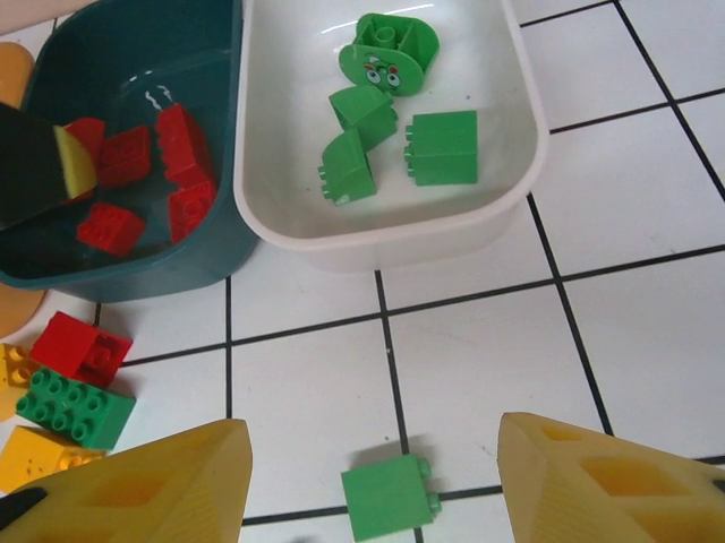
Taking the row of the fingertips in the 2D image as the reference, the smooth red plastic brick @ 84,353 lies above it.
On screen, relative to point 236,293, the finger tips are lower.
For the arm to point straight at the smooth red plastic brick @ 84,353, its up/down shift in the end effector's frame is 8.6 centimetres down.
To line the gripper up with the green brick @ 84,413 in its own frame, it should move 16.6 centimetres left and 11.7 centimetres down.
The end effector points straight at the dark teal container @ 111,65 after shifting 21.4 centimetres left and 6.5 centimetres up.
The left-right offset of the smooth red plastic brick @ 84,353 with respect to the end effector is 16.8 centimetres left.
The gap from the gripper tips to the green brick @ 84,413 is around 24.1 centimetres.
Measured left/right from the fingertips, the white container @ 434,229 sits 3.1 centimetres right.
